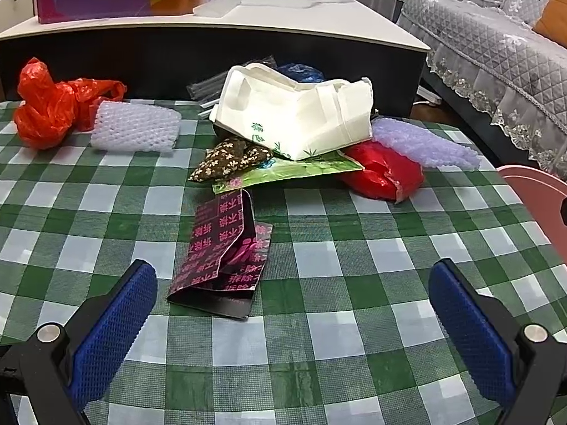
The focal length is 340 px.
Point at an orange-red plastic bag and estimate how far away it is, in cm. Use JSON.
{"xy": [51, 107], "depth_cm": 26.2}
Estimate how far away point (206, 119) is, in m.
0.372
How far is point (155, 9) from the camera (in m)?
0.360
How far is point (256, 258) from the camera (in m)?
0.222
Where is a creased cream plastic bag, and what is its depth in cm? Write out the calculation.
Position in the image: (298, 120)
Edge pixels: (218, 104), (369, 125)
Span in the image = sqrt((369 - 218)^2 + (125 - 104)^2) = 152 px
Physical span ≈ 12.8 cm
Depth = focal length * physical span / span in the image = 340 * 12.8 / 152 = 28.6 cm
